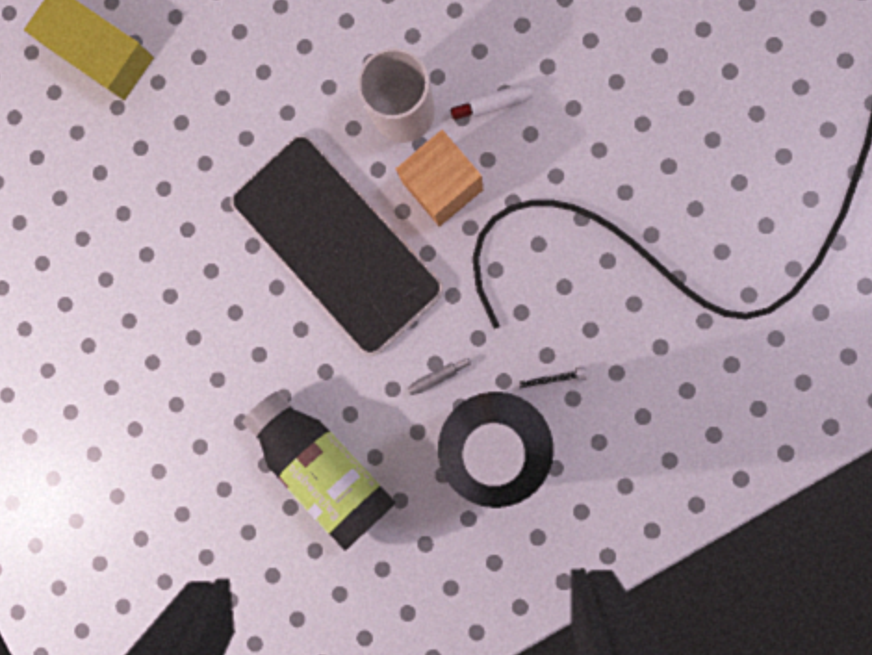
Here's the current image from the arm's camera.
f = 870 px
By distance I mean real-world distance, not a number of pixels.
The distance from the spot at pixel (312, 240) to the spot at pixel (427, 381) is 12.0 cm.
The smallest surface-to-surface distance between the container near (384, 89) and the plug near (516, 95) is 1.0 cm.
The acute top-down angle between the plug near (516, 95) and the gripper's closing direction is 14 deg.
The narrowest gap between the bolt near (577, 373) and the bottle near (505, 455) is 0.5 cm.
